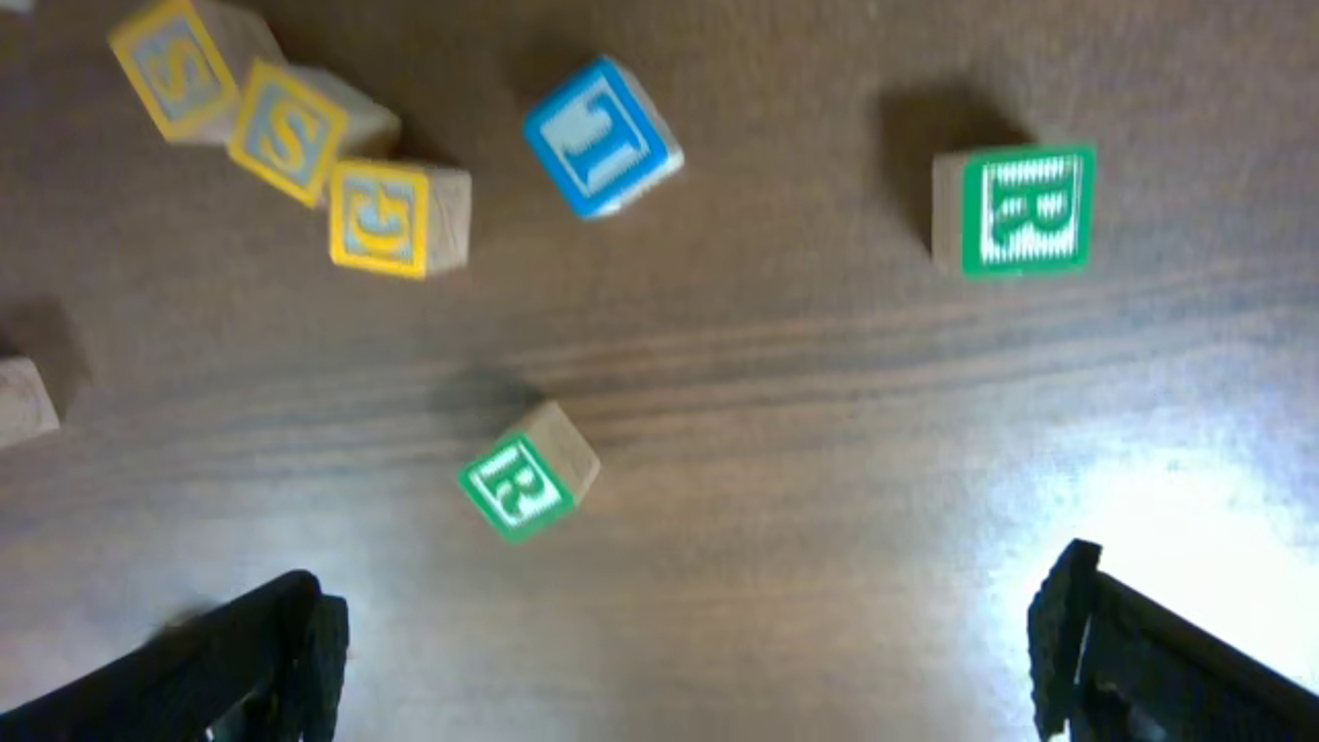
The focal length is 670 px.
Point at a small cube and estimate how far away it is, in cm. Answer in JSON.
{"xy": [310, 122], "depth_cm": 18.8}
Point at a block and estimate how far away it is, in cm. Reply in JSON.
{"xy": [606, 147], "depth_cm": 17.7}
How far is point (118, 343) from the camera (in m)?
0.26
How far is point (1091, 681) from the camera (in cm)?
8.3
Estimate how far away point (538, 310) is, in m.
0.23
